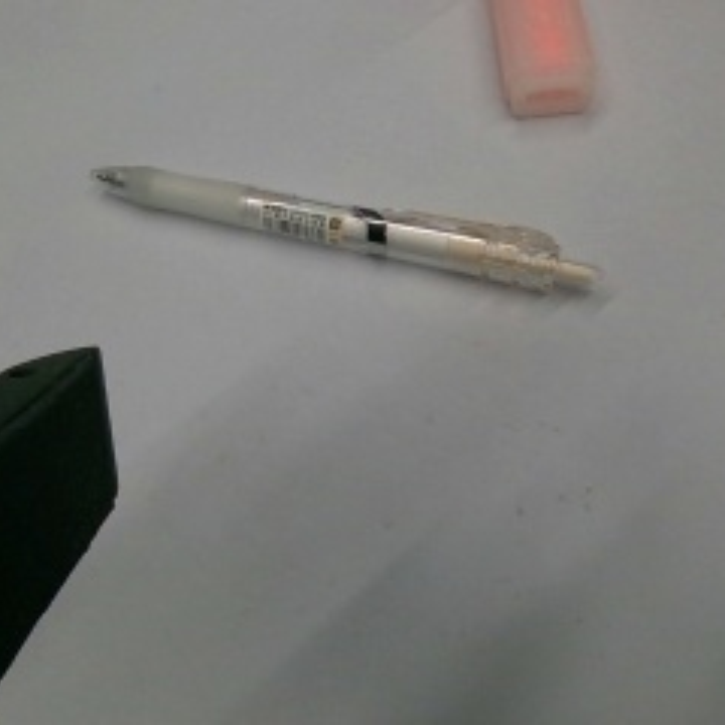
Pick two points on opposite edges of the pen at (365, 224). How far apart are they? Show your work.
True size ≈ 14.6 cm
Edge pixels: (105, 167), (597, 275)
Apparent size = sqrt((597 - 105)^2 + (275 - 167)^2) = 504 px
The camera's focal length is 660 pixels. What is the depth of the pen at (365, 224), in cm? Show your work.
Distance from the camera = focal length * true size / apparent size = 660 * 14.6 / 504 = 19.1 cm
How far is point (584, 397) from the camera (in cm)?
15.4
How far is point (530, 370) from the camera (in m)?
0.158
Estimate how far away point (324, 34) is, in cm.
22.8
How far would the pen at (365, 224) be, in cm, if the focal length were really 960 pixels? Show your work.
Distance from the camera = focal length * true size / apparent size = 960 * 14.6 / 504 = 27.8 cm
